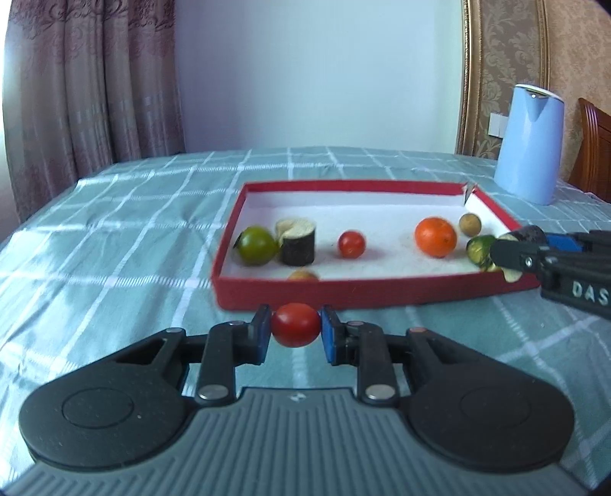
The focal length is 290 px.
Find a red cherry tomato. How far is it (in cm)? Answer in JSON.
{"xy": [296, 325], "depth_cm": 13.9}
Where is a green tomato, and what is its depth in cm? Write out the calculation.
Pixel: (257, 246)
Endpoints: (244, 230), (267, 262)
Size in pixels = sqrt((267 - 244)**2 + (262 - 230)**2) = 39 px
Real size ~ 3.6 cm
Distance from the camera = focal length * real size / size in pixels = 290 * 3.6 / 39 = 26.8 cm
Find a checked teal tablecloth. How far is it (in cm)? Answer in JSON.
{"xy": [115, 237], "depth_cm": 30.7}
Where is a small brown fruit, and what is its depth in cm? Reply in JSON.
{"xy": [470, 224], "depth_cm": 29.1}
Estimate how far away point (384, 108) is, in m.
1.027
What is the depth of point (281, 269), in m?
0.256
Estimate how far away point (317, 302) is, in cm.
20.5
